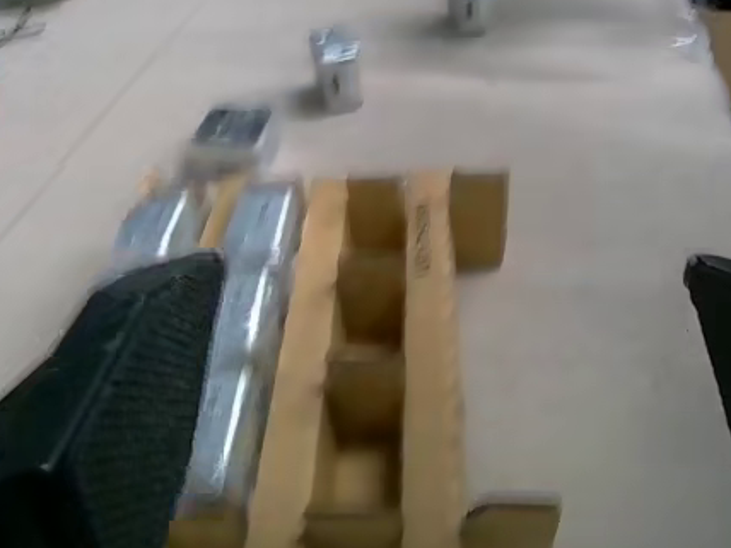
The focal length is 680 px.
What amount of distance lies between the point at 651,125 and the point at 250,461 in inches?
11.46

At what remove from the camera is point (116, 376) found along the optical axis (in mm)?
69

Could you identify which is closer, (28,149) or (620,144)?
(620,144)

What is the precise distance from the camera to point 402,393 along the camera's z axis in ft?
0.75

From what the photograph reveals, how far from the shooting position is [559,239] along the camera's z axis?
313mm

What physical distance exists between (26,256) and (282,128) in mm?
158

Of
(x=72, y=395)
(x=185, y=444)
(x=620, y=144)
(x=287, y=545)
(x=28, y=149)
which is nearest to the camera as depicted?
(x=72, y=395)

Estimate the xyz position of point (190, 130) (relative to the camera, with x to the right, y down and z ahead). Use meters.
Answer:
(-0.109, -0.090, 0.418)

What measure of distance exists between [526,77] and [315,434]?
294 millimetres

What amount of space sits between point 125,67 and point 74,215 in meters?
0.17

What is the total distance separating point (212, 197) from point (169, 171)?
0.11m

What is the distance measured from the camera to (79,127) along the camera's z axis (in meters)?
0.44

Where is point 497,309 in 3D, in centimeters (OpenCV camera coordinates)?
(5.7, 1.5, 28.8)

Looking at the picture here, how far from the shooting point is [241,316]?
0.23 meters

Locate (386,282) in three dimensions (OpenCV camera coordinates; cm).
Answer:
(0.8, 0.3, 26.1)

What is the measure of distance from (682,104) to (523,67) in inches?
3.98

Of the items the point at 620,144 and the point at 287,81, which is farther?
the point at 287,81

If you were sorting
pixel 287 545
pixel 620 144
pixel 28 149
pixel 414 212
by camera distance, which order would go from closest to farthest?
pixel 287 545, pixel 414 212, pixel 620 144, pixel 28 149

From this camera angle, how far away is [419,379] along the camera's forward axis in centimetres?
22.1

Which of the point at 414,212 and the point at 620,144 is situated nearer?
the point at 414,212

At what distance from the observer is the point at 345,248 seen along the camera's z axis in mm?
284

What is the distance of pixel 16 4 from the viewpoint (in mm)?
593

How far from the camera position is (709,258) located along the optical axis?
0.10 metres
